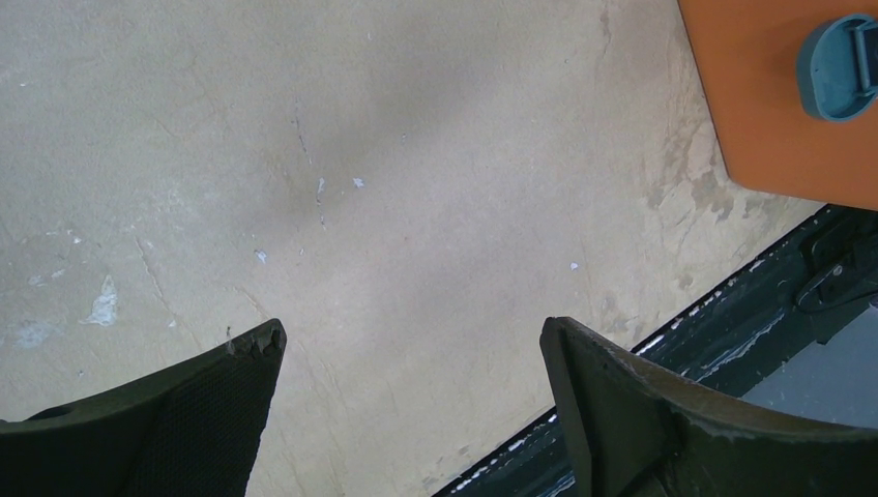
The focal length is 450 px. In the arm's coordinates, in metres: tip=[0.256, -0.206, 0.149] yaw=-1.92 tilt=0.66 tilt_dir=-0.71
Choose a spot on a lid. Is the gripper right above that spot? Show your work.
Lid: pixel (837, 64)
Spot straight below the gripper: (373, 245)
Offset right in the image ≈ 0.206 m
Offset up in the image ≈ 0.100 m
Image right, in the arm's axes = (cos(yaw), sin(yaw)) = (cos(-1.92), sin(-1.92)) = (-0.342, -0.940)
Image up, in the arm's axes = (-sin(yaw), cos(yaw)) = (0.940, -0.342)
Move = offset right × image right + offset up × image up = 0.206 × (-0.342, -0.940) + 0.100 × (0.940, -0.342) = (0.024, -0.228) m
Goal = tip + move = (0.256, -0.206) + (0.024, -0.228) = (0.280, -0.434) m
Length of the move = √(0.024² + (-0.228)²) = 0.229 m
Lined up (within 0.02 m)? 0.229 ≥ 0.02, so no
